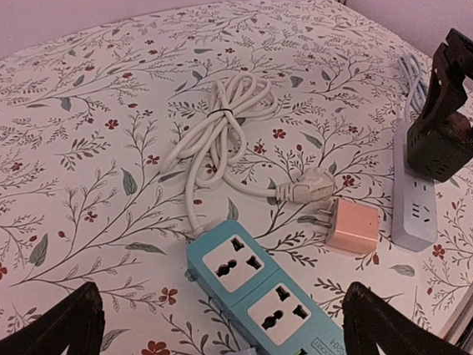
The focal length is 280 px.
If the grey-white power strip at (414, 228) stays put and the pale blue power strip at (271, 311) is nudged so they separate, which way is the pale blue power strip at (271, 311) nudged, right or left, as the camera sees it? left
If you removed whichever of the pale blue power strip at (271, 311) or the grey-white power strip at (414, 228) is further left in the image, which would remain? the grey-white power strip
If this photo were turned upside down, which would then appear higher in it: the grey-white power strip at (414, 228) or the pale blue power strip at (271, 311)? the pale blue power strip
